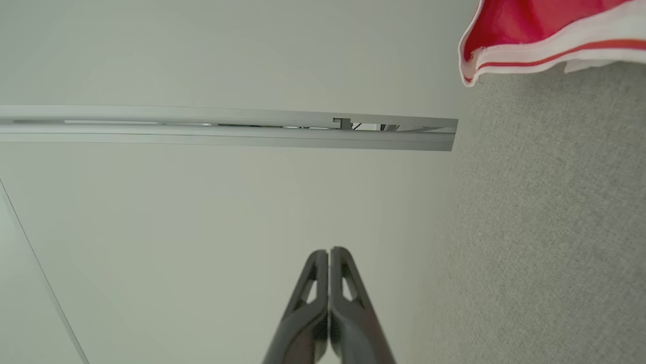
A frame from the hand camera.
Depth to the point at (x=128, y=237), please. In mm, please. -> 638 mm
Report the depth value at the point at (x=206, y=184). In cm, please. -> 60.0 cm
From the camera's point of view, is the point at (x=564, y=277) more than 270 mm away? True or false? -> false
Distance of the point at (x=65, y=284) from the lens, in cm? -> 68.6 cm
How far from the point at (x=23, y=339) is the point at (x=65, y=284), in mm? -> 245 mm
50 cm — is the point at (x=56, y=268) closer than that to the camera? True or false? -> false
